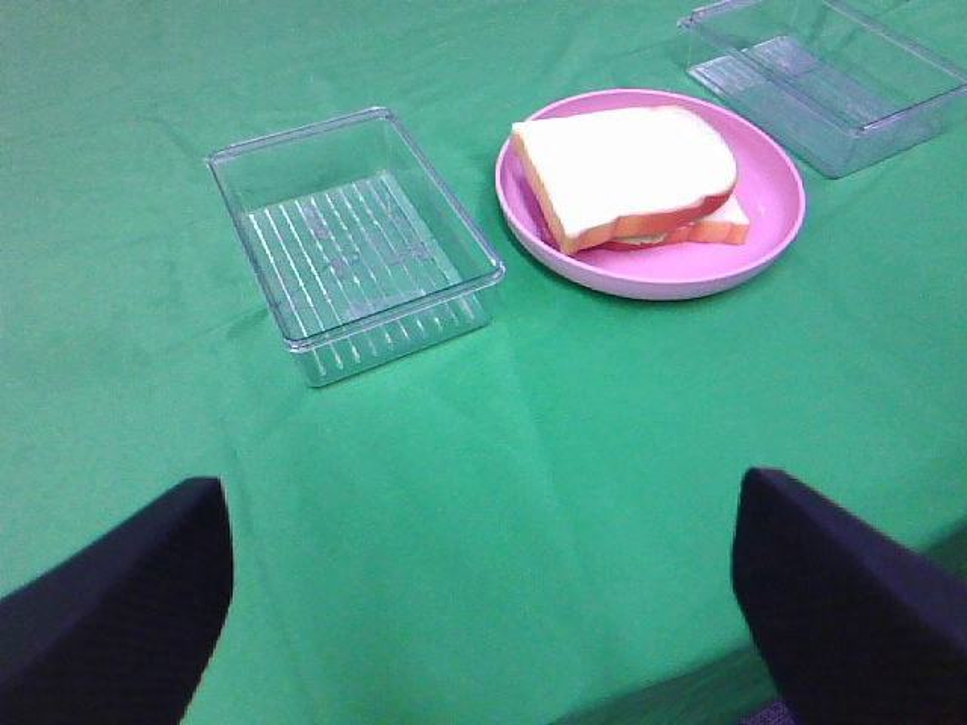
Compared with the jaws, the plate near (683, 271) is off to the right.
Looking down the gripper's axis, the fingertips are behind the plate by 38 cm.
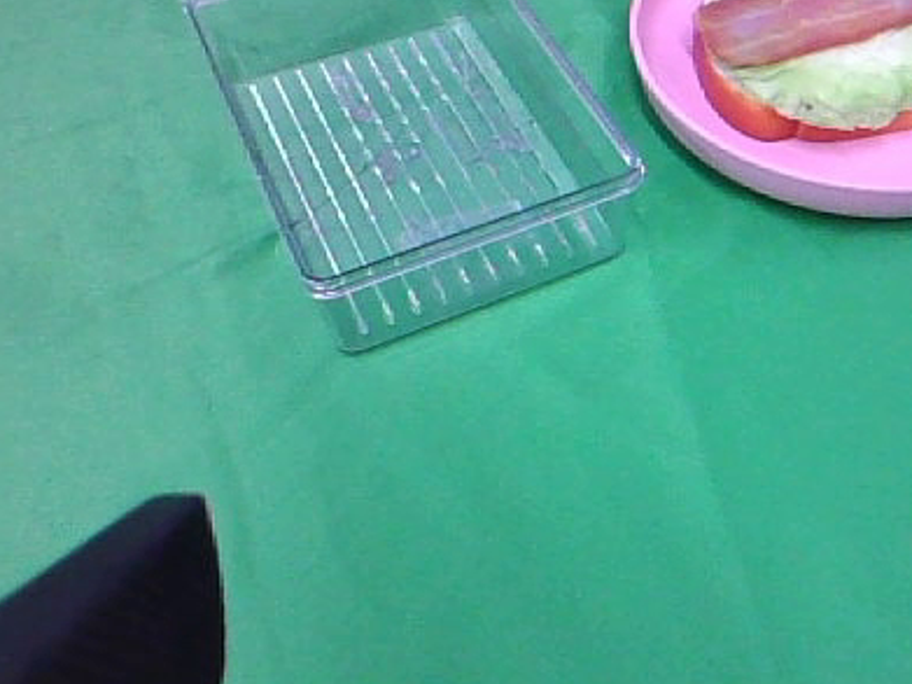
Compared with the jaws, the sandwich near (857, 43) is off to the right.
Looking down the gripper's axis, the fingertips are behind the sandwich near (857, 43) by 42 cm.
